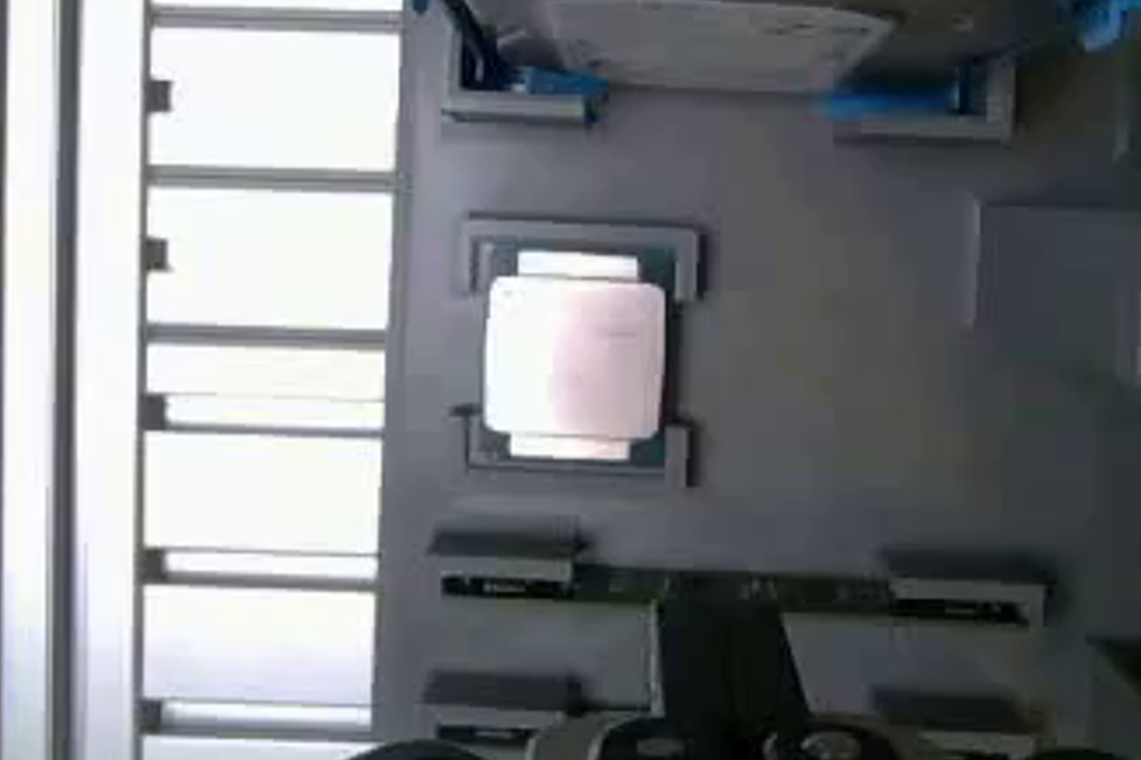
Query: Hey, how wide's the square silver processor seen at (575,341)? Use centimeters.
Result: 4.2cm.
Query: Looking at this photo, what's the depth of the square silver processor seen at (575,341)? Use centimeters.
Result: 32.7cm.
